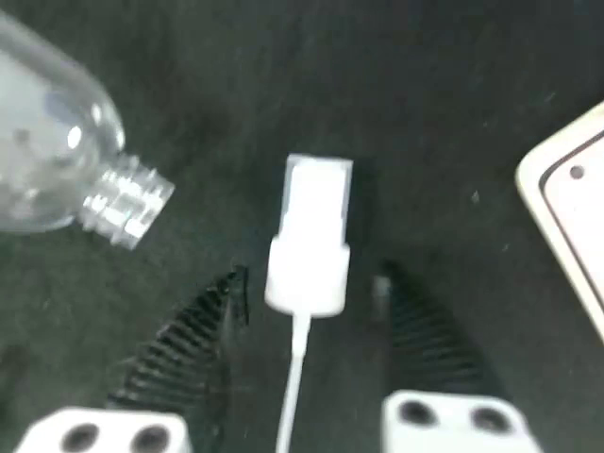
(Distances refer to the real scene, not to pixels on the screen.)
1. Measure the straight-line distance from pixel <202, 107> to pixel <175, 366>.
2.6 inches.
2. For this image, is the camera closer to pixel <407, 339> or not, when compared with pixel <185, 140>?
Yep.
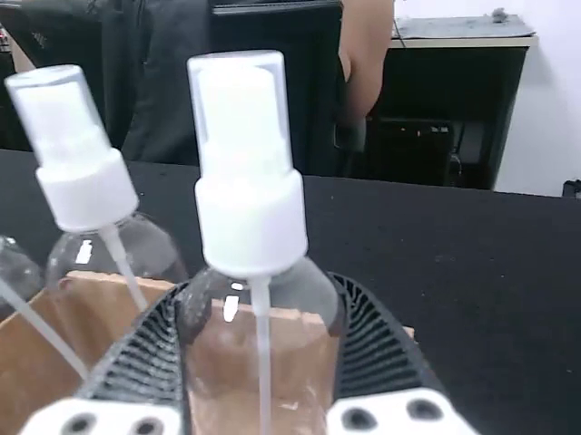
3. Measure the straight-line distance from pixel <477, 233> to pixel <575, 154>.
63.6 inches.
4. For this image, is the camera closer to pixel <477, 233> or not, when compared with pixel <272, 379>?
Nope.
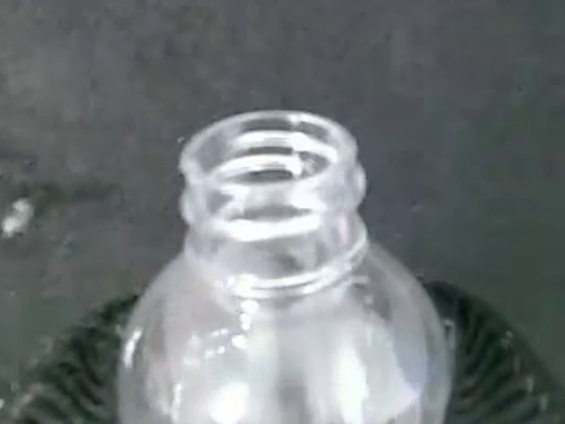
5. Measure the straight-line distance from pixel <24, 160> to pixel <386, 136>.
3.6 inches.
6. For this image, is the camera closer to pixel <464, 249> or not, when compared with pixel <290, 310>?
Nope.
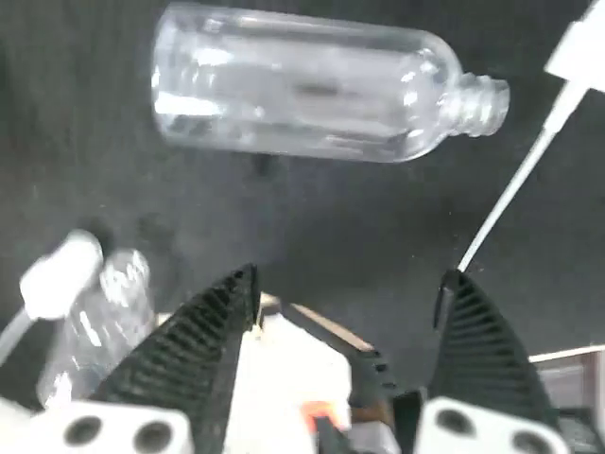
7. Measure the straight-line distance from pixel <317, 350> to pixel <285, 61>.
5.7 inches.
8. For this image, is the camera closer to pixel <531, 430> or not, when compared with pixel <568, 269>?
Yep.
